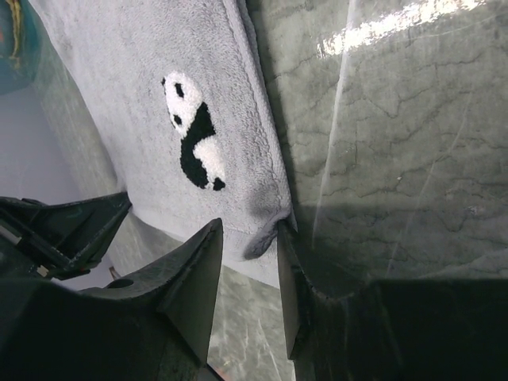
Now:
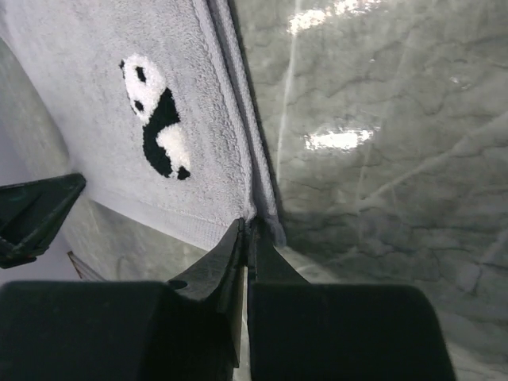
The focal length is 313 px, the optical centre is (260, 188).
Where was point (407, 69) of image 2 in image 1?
[428, 190]
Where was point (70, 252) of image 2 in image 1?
[111, 268]
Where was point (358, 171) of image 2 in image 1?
[384, 261]
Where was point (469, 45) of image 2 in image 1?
[481, 185]
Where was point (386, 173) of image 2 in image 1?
[410, 268]
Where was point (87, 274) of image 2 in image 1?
hidden
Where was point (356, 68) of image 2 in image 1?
[383, 180]
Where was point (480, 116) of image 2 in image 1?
[493, 241]
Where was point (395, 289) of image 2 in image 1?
on the gripper
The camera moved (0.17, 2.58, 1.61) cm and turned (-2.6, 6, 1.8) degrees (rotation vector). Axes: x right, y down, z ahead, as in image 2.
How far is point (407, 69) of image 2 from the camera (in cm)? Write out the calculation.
Same point in image 1: (428, 190)
Lens distortion: small
Corrected for the turn = (428, 190) rotated by (2.6, -6, -1.8) degrees = (388, 171)
Shift in y = 171 - 69 = 102 px
Pixels from centre = 171 - 188 = -17 px
Depth = (focal length × move down - pixels from centre × move ahead) / shift = (313 × 2.58 - (-17) × 1.61) / 102 = (807.54 - (-27.37)) / 102 = 834.91 / 102 = 8.2 cm
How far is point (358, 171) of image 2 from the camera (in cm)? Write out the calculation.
Same point in image 1: (384, 261)
Lens distortion: small
Corrected for the turn = (384, 261) rotated by (2.6, -6, -1.8) degrees = (348, 241)
Shift in y = 241 - 171 = 70 px
Pixels from centre = 241 - 188 = 53 px
Depth = (focal length × move down - pixels from centre × move ahead) / shift = (313 × 2.58 - 53 × 1.61) / 70 = (807.54 - 85.33) / 70 = 722.21 / 70 = 10.3 cm
